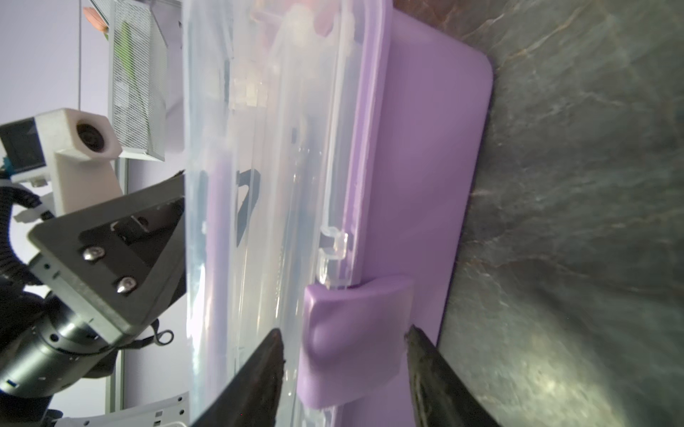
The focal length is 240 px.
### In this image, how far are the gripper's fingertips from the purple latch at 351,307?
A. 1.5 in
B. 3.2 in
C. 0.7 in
C. 0.7 in

